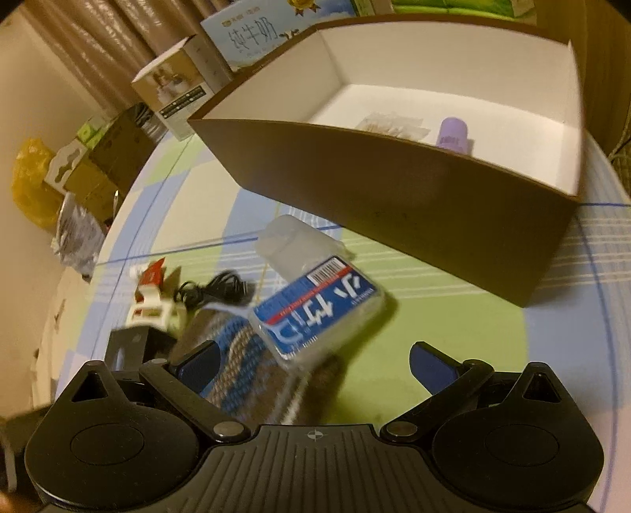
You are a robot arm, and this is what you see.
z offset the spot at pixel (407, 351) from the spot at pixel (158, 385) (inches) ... 4.8
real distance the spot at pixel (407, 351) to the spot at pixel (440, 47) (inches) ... 13.0
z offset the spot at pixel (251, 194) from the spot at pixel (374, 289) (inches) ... 6.0
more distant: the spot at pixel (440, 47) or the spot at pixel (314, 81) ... spot at pixel (314, 81)
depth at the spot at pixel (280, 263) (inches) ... 10.0
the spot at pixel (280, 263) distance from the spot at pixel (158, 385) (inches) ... 7.4
